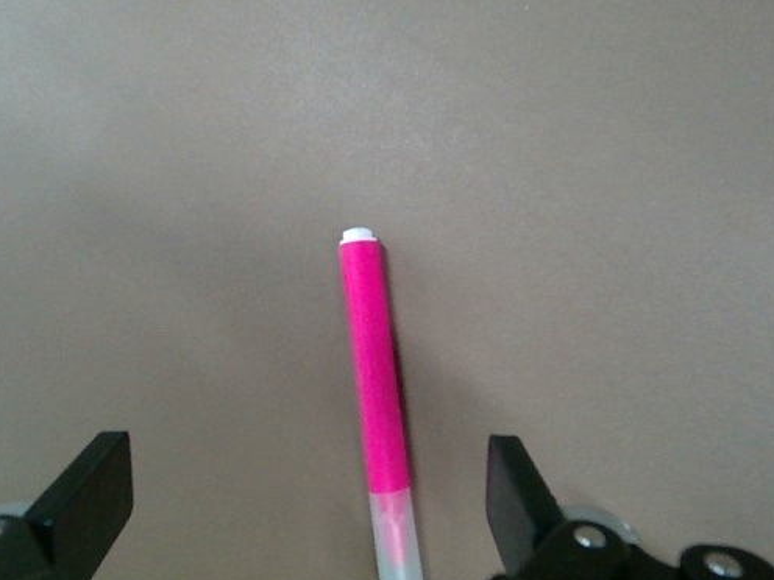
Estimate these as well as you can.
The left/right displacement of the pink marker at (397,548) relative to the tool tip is 2.8 centimeters to the right.
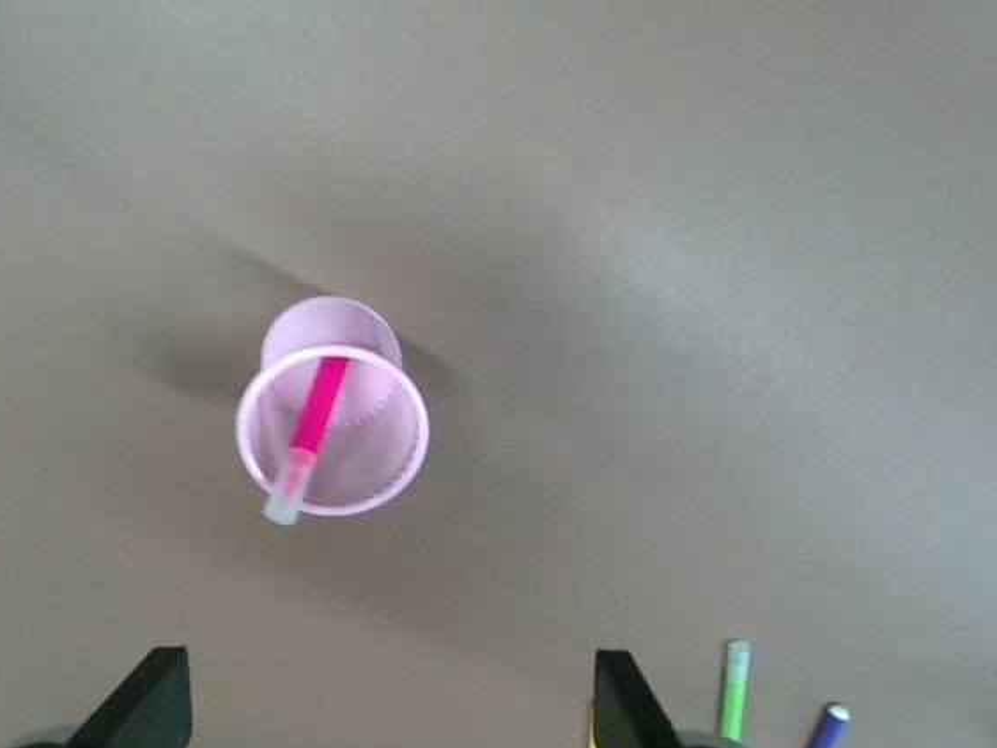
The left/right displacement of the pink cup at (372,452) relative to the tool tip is 2.5 centimeters to the left.
